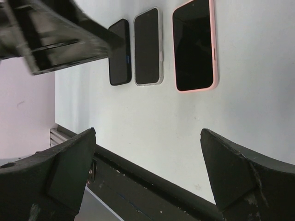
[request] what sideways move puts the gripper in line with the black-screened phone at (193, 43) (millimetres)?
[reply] 74 mm to the right
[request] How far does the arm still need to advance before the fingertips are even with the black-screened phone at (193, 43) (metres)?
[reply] 0.190 m
